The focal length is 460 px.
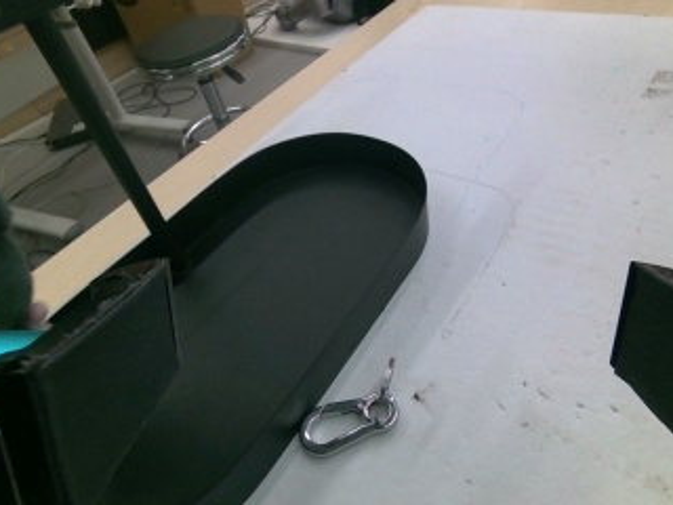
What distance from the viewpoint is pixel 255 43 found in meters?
2.412

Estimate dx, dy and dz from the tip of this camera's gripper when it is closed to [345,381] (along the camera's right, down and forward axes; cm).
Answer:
(-0.8, 6.0, 12.2)

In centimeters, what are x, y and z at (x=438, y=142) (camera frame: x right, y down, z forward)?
(8.4, -9.0, 37.0)

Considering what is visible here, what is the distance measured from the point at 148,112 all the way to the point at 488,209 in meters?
2.097

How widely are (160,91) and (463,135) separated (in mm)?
2187

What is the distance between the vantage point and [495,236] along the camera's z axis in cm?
28.7

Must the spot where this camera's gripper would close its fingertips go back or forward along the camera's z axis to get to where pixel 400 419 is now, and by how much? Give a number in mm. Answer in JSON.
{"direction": "forward", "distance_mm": 104}

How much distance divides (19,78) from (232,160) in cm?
150.2

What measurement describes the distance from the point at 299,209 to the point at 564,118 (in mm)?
228

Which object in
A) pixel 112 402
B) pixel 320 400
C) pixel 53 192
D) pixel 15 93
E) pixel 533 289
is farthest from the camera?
pixel 53 192

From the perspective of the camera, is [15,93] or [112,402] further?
[15,93]

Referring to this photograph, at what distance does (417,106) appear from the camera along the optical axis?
1.367ft

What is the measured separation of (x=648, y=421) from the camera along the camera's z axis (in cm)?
19.5

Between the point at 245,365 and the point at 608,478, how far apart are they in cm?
17.8

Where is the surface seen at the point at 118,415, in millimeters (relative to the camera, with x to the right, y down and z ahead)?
(-32, 24, 68)

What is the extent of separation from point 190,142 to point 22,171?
83.5 cm

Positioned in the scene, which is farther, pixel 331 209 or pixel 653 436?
pixel 331 209

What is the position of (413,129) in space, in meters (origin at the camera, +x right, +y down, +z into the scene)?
(0.066, -0.106, 0.390)

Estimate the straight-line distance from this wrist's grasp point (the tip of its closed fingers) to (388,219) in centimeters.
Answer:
20.4

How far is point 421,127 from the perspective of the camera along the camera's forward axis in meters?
0.389

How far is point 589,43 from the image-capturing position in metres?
0.445

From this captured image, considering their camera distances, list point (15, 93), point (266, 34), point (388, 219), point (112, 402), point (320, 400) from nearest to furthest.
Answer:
1. point (112, 402)
2. point (320, 400)
3. point (388, 219)
4. point (15, 93)
5. point (266, 34)

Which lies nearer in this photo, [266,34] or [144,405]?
[144,405]

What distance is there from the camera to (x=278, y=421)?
201 mm

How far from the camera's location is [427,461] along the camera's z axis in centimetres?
20.1

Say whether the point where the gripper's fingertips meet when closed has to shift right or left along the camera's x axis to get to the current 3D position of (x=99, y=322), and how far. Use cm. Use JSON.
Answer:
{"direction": "left", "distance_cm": 4.7}

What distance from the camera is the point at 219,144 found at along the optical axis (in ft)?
1.530
